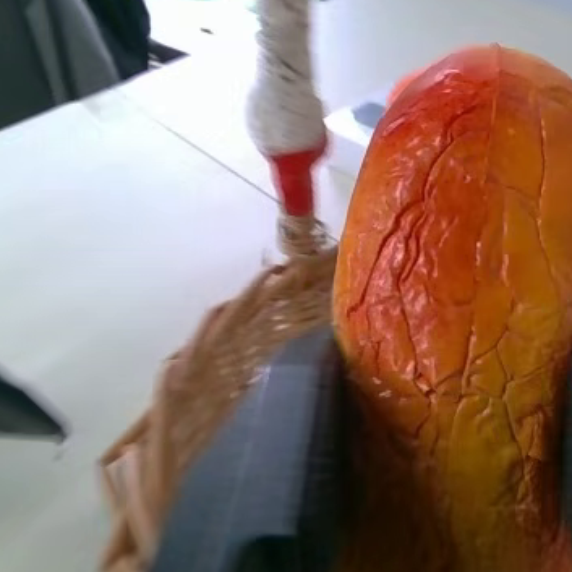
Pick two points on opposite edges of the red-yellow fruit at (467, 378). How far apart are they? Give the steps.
Actual size: about 2.7 cm
Opposite edges: (348, 368), (563, 386)
Size in the image = sqrt((563 - 348)^2 + (386 - 368)^2) = 216 px
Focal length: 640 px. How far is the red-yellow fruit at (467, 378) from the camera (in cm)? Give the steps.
Depth = focal length * actual size / size in the image = 640 * 2.7 / 216 = 8.0 cm
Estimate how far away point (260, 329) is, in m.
0.233
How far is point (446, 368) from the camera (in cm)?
7.9
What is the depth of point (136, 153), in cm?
53.0
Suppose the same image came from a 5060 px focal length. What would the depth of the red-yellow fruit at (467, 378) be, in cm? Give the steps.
Depth = focal length * actual size / size in the image = 5060 * 2.7 / 216 = 63.2 cm
